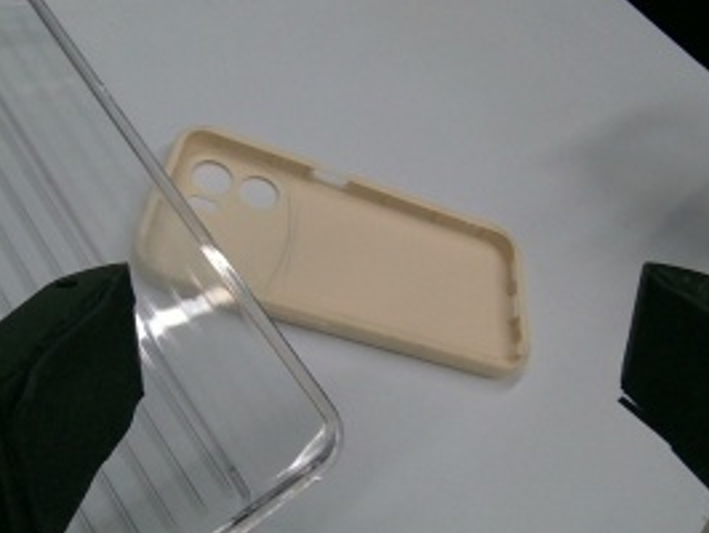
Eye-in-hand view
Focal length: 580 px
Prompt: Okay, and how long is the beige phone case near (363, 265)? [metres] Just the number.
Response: 0.159

